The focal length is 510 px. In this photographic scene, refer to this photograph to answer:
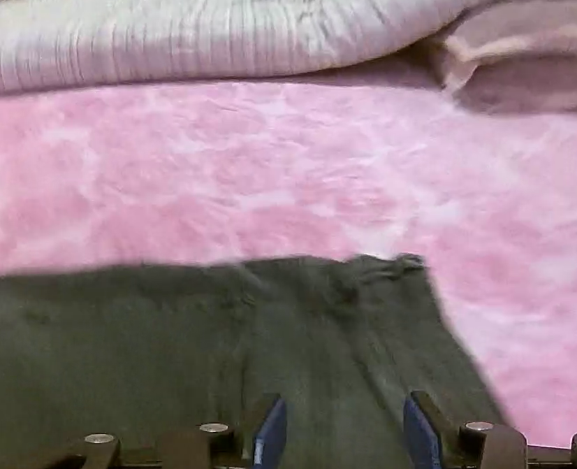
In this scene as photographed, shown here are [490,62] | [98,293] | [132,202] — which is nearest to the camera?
[98,293]

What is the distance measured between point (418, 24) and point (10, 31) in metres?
0.621

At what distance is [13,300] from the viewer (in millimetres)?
302

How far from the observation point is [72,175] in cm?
47.7

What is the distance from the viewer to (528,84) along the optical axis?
0.651 m

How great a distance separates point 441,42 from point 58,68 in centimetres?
55.5

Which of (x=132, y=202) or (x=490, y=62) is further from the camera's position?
(x=490, y=62)

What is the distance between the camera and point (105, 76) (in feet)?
2.309

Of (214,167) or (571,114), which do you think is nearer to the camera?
(214,167)

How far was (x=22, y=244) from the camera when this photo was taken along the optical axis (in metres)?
0.372

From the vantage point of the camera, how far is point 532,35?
2.019ft

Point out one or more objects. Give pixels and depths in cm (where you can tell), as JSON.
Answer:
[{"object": "trousers", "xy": [174, 347]}, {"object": "folded grey ribbed blanket", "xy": [214, 10], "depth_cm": 72.0}, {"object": "mauve folded cloth", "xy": [564, 68], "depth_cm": 64.1}]

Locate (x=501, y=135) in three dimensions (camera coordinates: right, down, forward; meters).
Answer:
(0.265, -0.130, 0.609)

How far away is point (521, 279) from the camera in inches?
13.63

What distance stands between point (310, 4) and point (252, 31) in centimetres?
9.9

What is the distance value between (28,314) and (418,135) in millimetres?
455

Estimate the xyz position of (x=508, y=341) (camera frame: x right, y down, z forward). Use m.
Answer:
(0.133, 0.063, 0.289)

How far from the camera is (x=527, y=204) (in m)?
0.451
